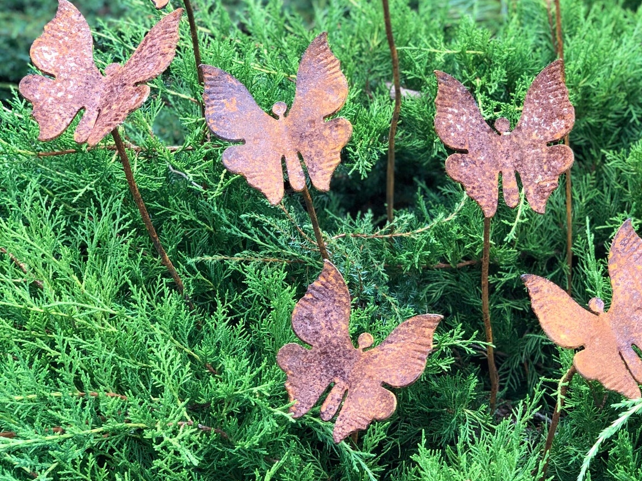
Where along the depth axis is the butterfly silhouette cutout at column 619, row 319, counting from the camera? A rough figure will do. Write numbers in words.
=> eighty-one centimetres
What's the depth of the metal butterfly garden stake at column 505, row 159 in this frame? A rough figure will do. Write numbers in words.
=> eighty-three centimetres
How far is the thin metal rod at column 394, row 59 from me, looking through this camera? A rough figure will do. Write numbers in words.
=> ninety-four centimetres
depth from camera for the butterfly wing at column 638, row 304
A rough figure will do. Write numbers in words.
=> eighty-two centimetres
